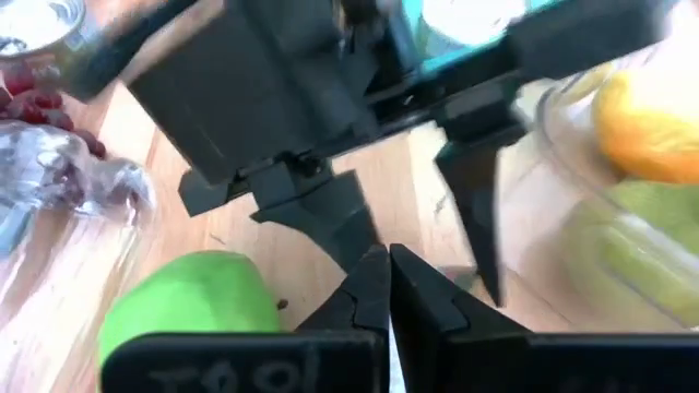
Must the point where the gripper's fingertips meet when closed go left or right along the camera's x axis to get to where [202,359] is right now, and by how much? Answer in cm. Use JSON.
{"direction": "left", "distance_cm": 2.5}

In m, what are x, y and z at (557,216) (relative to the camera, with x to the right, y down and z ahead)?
(0.139, 0.014, 0.235)

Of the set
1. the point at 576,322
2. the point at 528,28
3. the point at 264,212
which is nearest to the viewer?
the point at 528,28

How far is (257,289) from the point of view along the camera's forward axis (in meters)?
0.169

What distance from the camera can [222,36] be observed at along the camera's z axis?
83mm

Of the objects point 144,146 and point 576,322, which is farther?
point 144,146

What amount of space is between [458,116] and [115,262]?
22.7cm

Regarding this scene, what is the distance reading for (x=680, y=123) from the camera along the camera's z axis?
20.2 cm

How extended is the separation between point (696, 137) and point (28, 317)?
0.404 metres

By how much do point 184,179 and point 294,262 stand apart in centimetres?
8.6

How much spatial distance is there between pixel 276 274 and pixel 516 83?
0.171m

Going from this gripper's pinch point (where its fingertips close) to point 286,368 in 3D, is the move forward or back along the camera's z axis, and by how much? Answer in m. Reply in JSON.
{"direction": "back", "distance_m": 0.075}

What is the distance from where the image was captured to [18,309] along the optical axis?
0.212m

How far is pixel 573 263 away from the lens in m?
0.212

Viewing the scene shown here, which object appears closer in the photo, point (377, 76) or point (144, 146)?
point (377, 76)

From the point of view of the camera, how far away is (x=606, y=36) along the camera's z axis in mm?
94

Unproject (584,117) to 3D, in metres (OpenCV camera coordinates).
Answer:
(0.184, -0.062, 0.273)

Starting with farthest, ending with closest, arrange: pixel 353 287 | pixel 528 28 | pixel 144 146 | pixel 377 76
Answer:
pixel 144 146 → pixel 377 76 → pixel 528 28 → pixel 353 287

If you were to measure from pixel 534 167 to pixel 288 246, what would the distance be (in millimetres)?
183

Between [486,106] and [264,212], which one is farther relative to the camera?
[264,212]

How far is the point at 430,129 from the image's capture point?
0.270m

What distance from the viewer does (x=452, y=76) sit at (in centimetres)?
11.9

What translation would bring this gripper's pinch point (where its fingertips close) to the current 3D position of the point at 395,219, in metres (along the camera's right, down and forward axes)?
(0.020, -0.003, 0.127)

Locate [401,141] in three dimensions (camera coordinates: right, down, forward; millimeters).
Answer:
(38, -42, 266)

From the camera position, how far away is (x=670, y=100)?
210 mm

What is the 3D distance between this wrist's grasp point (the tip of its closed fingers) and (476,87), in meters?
0.062

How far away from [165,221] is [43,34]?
0.188 meters
